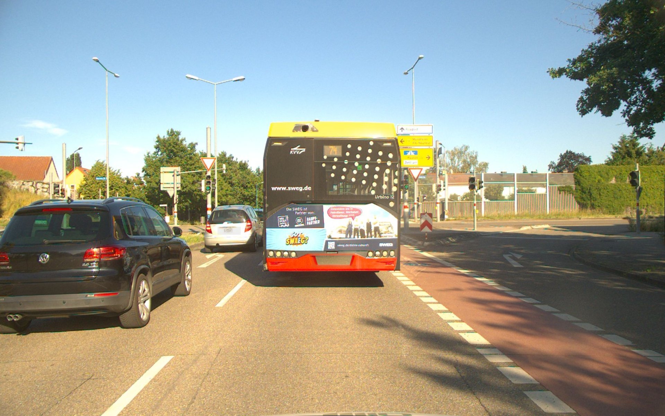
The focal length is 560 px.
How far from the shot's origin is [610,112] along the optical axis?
46.0ft

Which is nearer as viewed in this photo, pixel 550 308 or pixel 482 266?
pixel 550 308

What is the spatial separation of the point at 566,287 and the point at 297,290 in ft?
17.4

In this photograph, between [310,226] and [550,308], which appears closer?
[550,308]

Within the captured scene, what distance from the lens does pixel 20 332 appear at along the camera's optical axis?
7.12 meters

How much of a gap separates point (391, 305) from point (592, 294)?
13.1ft

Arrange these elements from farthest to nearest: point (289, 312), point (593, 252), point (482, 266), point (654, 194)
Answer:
point (654, 194) > point (593, 252) > point (482, 266) > point (289, 312)

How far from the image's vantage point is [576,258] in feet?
57.4

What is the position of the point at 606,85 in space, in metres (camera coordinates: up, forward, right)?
(2.87, 14.13, 6.78)

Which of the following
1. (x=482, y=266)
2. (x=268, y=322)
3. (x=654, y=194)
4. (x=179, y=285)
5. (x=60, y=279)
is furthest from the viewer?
(x=654, y=194)

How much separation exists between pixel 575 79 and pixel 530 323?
9258 millimetres

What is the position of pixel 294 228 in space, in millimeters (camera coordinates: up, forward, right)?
(-415, 10086, -779)

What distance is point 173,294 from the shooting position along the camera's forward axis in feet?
31.2

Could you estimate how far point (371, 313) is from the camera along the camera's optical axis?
26.9ft

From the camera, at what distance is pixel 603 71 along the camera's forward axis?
41.2 feet

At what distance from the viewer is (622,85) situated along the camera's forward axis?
1309 cm

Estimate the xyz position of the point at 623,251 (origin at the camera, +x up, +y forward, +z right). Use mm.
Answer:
(-1400, 17657, 9007)

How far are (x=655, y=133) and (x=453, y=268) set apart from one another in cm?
822

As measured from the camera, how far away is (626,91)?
13322mm

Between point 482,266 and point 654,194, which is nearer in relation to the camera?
point 482,266

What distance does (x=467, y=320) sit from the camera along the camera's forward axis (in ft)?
25.2

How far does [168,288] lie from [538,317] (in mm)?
5542

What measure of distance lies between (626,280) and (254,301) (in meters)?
8.25
